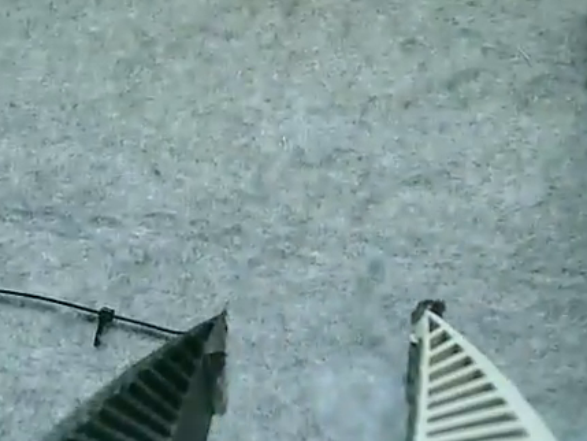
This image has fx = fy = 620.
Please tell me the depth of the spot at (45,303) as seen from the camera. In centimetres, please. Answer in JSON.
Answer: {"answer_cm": 22.1}
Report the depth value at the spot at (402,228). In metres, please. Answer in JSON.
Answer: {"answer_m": 0.224}
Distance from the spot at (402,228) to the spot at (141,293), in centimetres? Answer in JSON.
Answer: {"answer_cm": 9.7}
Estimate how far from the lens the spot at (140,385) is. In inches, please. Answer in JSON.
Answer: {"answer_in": 4.2}
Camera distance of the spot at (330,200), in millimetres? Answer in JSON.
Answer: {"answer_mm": 229}
